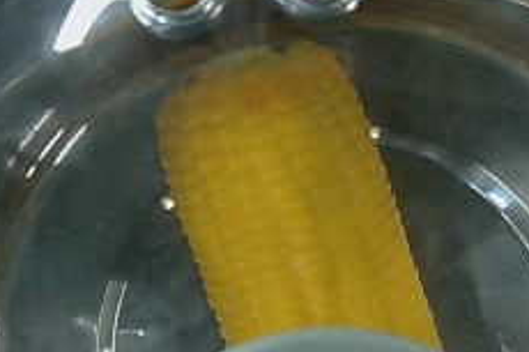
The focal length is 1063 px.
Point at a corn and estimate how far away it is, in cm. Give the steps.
Position in the image: (279, 201)
Edges: (192, 247), (391, 182)
Size in pixels = sqrt((391 - 192)^2 + (247 - 182)^2) = 209 px
Real size: about 4.9 cm
Distance from the camera = focal length * real size / size in pixels = 1063 * 4.9 / 209 = 24.9 cm
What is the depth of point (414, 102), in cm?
26.9
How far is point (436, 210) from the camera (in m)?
0.287
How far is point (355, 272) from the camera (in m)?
0.241
